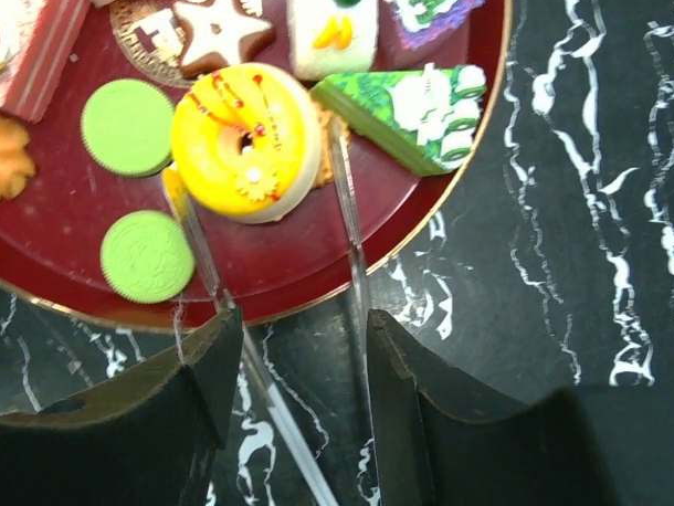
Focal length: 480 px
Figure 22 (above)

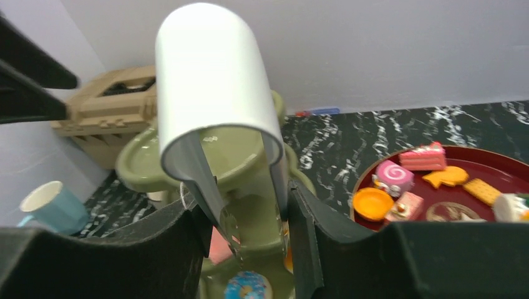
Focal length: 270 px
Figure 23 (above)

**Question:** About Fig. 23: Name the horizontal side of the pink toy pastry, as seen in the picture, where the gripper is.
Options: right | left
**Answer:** left

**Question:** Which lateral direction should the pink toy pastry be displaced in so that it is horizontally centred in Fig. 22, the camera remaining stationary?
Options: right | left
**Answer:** right

